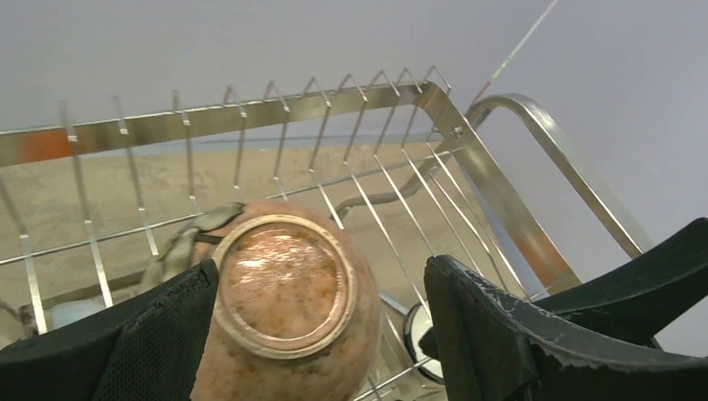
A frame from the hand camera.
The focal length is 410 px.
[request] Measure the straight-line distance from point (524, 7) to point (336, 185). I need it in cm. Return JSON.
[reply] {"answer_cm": 43.4}
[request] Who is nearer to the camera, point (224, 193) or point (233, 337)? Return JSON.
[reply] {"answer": "point (233, 337)"}
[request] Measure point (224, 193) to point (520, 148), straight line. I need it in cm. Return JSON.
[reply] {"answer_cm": 54.0}
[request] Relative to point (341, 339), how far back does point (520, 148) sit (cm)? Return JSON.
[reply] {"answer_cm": 59.3}
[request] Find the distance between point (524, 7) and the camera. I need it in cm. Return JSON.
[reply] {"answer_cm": 67.8}
